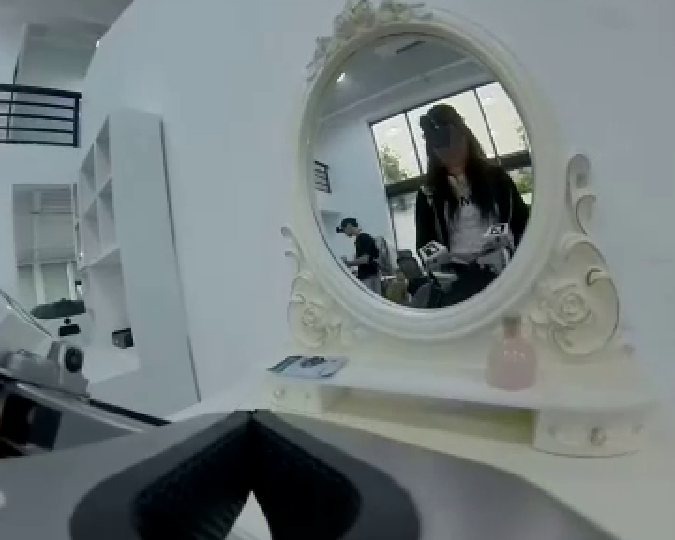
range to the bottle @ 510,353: 40.7 centimeters
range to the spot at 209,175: 91.5 centimeters
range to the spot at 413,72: 52.1 centimeters
